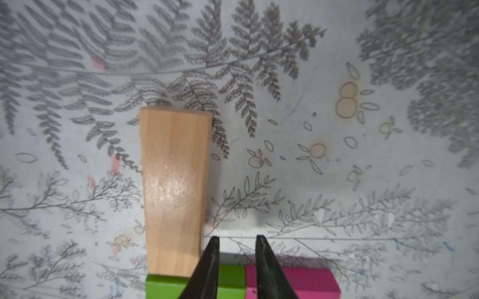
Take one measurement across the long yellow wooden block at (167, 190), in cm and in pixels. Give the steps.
True size ≈ 3.0 cm
Endpoints: (144, 189), (205, 193)
Apparent size = √((205 − 144)² + (193 − 189)²) = 61 px
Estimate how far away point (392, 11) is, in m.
0.074
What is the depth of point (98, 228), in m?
0.105
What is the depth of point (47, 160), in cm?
9.1
